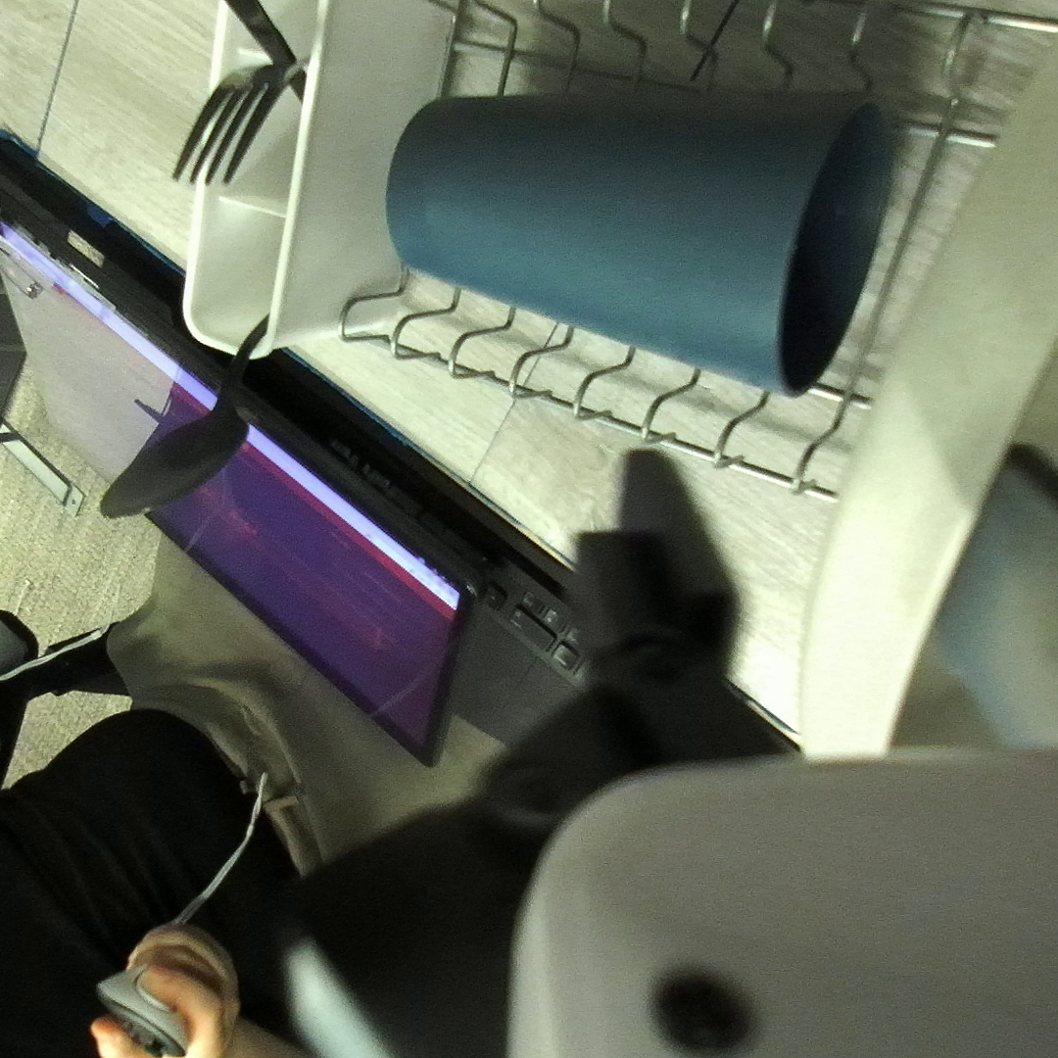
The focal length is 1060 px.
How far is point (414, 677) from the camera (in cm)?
56.7
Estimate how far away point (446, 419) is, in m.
0.474
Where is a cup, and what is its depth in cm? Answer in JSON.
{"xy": [668, 221], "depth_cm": 30.9}
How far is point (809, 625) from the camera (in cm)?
18.9
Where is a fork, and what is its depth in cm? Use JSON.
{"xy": [237, 108], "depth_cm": 31.9}
